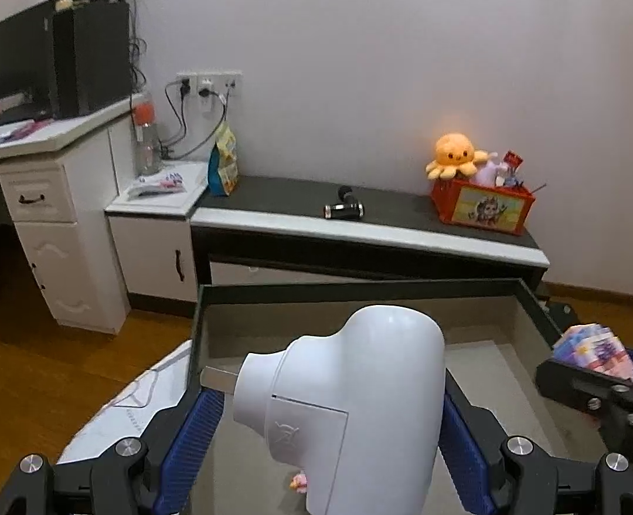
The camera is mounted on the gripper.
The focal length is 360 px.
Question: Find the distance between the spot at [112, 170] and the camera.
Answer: 40.5 in.

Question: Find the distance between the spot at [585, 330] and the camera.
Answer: 5.4 in.

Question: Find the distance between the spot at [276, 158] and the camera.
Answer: 51.2 in.

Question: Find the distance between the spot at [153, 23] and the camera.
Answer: 39.6 in.

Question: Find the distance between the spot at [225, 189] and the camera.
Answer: 46.0 in.

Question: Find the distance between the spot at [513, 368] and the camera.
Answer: 10.9 in.

